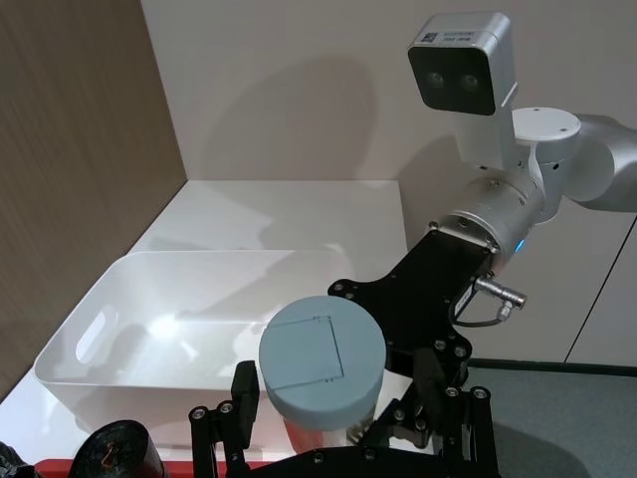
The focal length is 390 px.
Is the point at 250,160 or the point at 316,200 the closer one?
the point at 316,200

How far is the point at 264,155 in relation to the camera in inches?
33.97

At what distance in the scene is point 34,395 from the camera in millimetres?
466

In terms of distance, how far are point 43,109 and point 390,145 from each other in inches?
23.58

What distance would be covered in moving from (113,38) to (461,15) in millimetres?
660

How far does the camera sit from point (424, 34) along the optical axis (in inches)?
7.57

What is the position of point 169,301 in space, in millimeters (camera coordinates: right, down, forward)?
(-204, 90, 530)

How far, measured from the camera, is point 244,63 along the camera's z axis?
0.760 m

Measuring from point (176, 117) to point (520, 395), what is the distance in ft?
3.712

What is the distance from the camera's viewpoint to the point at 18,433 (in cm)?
42.8

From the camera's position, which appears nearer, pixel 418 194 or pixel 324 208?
pixel 324 208

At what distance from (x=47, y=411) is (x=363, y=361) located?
466mm

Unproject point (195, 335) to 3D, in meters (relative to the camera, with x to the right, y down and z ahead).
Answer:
(-0.166, 0.134, 0.521)

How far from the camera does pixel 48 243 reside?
1.716 feet

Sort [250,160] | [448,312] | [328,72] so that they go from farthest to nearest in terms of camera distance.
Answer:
1. [250,160]
2. [328,72]
3. [448,312]

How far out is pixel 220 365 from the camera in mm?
481

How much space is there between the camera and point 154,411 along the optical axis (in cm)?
35.4

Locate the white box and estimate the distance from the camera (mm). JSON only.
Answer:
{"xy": [200, 310], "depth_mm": 536}
